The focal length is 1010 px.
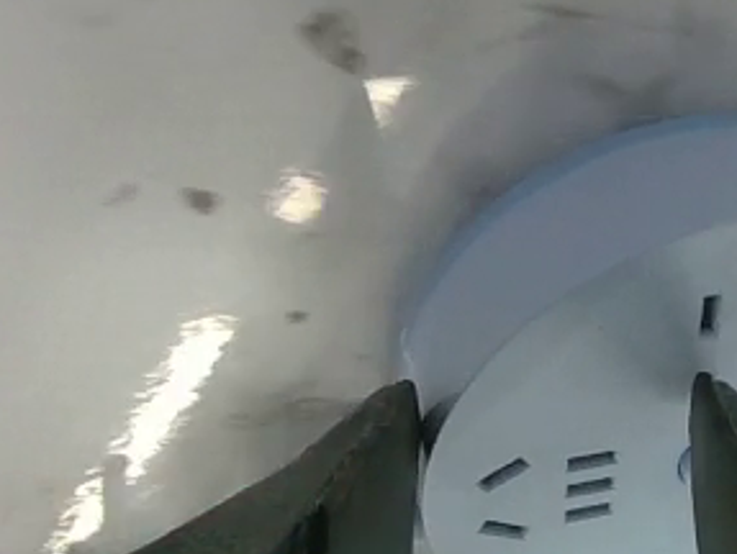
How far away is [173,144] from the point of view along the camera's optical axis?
0.504 ft

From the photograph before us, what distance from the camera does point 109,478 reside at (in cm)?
19.9

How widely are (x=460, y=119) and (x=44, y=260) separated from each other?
6.7cm

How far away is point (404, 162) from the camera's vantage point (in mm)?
157

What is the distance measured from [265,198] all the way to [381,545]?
63mm

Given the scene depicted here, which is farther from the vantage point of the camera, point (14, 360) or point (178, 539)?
point (14, 360)

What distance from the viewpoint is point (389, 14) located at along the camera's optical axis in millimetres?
141

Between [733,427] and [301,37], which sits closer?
[733,427]

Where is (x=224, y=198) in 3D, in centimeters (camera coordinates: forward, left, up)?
(16.0, 2.1, 1.2)

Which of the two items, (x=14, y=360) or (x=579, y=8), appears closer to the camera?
(x=579, y=8)

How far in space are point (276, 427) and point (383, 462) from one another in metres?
0.073

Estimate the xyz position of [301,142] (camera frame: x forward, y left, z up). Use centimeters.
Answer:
(15.4, 0.9, 2.0)

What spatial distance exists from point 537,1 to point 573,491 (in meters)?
0.077

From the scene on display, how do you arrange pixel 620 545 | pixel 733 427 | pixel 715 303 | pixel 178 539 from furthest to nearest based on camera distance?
pixel 620 545 > pixel 715 303 > pixel 733 427 > pixel 178 539

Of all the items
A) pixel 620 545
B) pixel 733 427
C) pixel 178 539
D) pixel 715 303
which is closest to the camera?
pixel 178 539

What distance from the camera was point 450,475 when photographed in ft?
0.501

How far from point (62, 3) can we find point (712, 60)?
91 mm

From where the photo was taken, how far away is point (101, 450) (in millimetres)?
193

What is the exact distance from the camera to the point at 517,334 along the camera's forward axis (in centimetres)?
13.7

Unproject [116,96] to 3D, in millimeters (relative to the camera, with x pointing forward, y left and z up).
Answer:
(148, 34, 25)

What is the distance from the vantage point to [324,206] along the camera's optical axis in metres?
0.161

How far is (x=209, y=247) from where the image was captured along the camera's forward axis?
0.166m

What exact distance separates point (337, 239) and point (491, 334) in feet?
0.117
